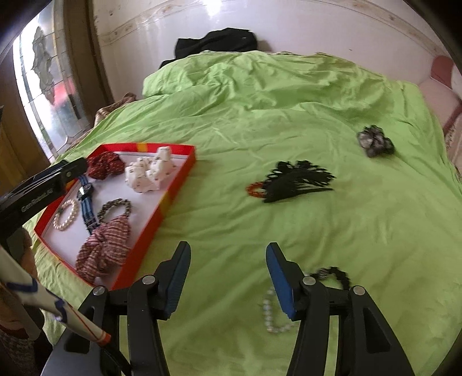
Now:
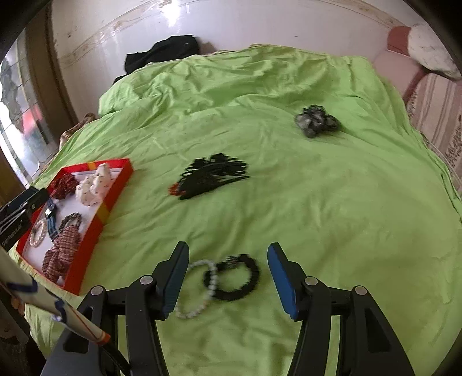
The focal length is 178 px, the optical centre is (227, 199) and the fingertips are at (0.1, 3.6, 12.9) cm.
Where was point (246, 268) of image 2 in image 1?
[336, 281]
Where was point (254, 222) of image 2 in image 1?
[338, 236]
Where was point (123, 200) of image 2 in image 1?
[189, 193]
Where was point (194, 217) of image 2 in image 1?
[284, 224]
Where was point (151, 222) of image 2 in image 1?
[231, 224]
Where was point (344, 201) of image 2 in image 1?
[401, 224]
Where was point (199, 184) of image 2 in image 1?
[286, 189]
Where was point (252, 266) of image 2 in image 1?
[343, 279]
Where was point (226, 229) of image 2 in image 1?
[317, 240]
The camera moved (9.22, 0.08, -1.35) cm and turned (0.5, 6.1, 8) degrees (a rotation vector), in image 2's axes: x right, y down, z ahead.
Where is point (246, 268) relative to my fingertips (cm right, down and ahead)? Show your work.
In image 1: (336, 281)
Lens distortion: too large to triangulate
Depth by eye ≈ 18.0 cm
Right of the camera ≈ 2.0 cm
Down from the camera ≈ 7.4 cm
From the fingertips = (right, down, depth) - fingertips = (2.0, 7.4, 18.0) - (0.1, 3.6, 12.9) = (1.9, 3.8, 5.1) cm
Between the fingers? no
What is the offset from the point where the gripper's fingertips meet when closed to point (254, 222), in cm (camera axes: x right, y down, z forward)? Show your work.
In image 1: (338, 236)
Lens distortion: too large to triangulate
Depth by eye ≈ 21.8 cm
Right of the camera = (x - centre x) · depth / focal length = (254 - 227) · 21.8 / 178 = 3.3 cm
Down from the camera = (y - centre y) · depth / focal length = (222 - 199) · 21.8 / 178 = 2.8 cm
From the fingertips = (right, down, depth) - fingertips = (3.3, 2.8, 21.8) - (0.1, 3.6, 12.9) = (3.2, -0.8, 8.9) cm
Between the fingers? no
